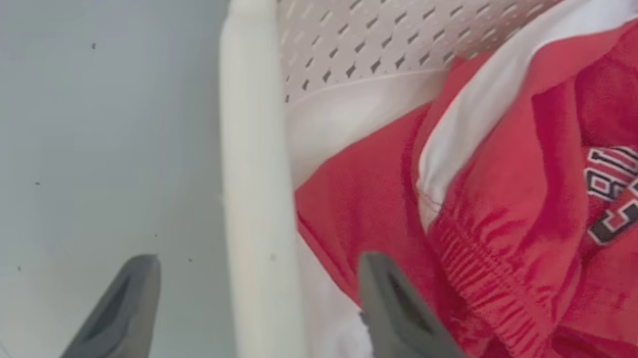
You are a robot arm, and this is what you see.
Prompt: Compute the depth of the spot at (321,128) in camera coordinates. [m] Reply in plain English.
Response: The spot at (321,128) lies at roughly 0.223 m from the camera.

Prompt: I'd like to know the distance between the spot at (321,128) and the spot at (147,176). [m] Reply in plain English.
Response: Going straight from the spot at (321,128) to the spot at (147,176) covers 0.082 m.

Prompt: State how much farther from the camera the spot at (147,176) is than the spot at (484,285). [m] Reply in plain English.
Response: The spot at (147,176) sits deeper in the scene than the spot at (484,285), by 0.053 m.

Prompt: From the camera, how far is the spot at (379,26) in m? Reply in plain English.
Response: The z-distance from the camera to the spot at (379,26) is 0.204 m.

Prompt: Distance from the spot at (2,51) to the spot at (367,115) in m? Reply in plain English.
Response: The segment joining the spot at (367,115) and the spot at (2,51) has a length of 0.168 m.

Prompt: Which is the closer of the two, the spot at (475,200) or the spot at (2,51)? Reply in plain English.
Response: Measured from the camera, the closer of the spot at (475,200) and the spot at (2,51) is the spot at (475,200).

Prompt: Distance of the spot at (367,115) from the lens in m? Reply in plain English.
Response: In camera coordinates, the spot at (367,115) has a depth of 0.231 m.

